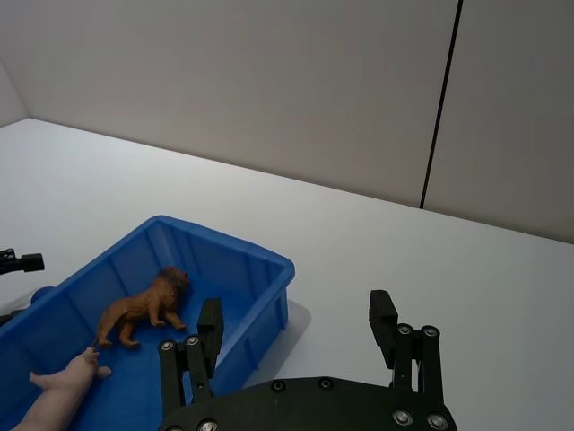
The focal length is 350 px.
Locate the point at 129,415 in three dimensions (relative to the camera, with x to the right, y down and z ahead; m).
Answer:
(-0.125, 0.160, 0.282)

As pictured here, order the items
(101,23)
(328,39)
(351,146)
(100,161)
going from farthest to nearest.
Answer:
(100,161)
(101,23)
(351,146)
(328,39)

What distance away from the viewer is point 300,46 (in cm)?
44.9

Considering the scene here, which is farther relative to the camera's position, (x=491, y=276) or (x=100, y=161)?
(x=100, y=161)

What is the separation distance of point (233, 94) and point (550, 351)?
1.631 feet

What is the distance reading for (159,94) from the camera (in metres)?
0.624

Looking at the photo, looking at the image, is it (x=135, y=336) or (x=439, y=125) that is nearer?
(x=135, y=336)

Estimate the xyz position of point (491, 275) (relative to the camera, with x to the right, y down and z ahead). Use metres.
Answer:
(0.221, 0.063, 0.374)

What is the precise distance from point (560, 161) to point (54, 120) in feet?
3.310

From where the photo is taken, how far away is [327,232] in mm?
455

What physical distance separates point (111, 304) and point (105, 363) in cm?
5.2

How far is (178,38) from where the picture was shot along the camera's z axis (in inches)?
21.19

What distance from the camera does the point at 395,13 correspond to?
375 mm

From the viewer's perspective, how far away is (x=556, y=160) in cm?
36.8

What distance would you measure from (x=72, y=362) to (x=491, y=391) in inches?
13.48

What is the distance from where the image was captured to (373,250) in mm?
421

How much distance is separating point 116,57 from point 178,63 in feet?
0.478

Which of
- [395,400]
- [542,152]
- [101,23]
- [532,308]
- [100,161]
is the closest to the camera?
[395,400]

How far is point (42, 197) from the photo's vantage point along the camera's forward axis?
585mm

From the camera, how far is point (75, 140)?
0.751 m

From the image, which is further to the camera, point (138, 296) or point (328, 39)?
point (328, 39)

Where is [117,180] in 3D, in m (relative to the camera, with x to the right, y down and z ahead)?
(-0.290, -0.062, 0.607)

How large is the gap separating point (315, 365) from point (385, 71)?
330 millimetres
